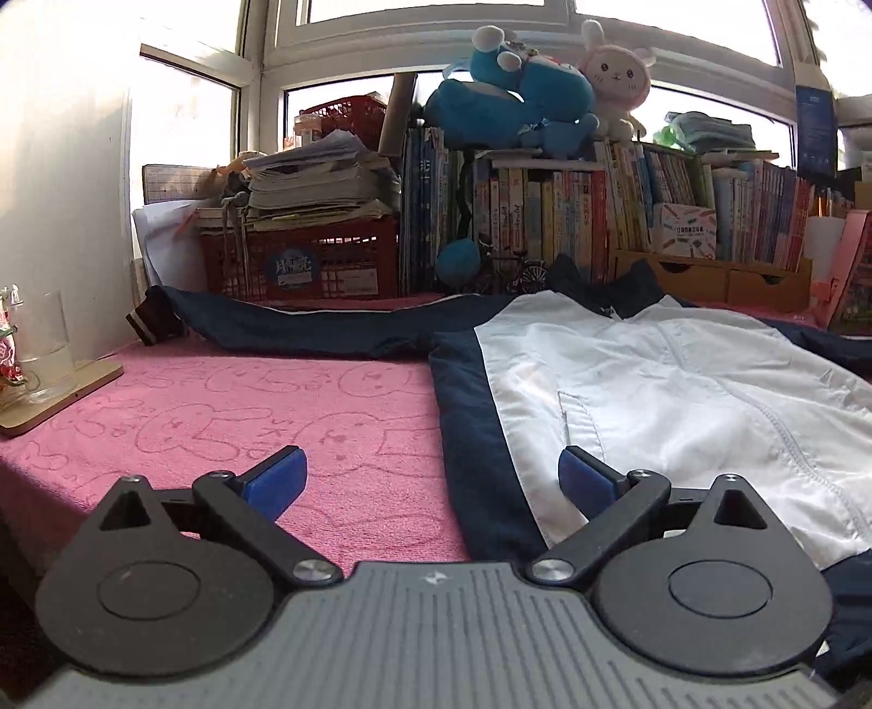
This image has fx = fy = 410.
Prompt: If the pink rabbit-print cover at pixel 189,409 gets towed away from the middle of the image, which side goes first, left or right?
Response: left

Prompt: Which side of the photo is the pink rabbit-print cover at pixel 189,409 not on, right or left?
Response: right

